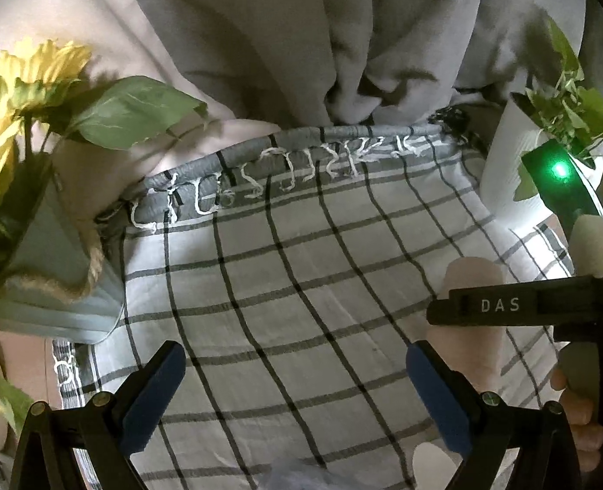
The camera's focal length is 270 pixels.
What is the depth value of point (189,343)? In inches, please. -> 8.6 inches
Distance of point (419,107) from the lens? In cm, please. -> 28.3 centimeters
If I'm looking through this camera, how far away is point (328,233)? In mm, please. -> 284 millimeters
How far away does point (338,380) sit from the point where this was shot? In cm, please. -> 20.3 centimeters
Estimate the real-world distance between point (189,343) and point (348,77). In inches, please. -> 12.5 inches
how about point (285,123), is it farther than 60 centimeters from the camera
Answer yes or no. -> no
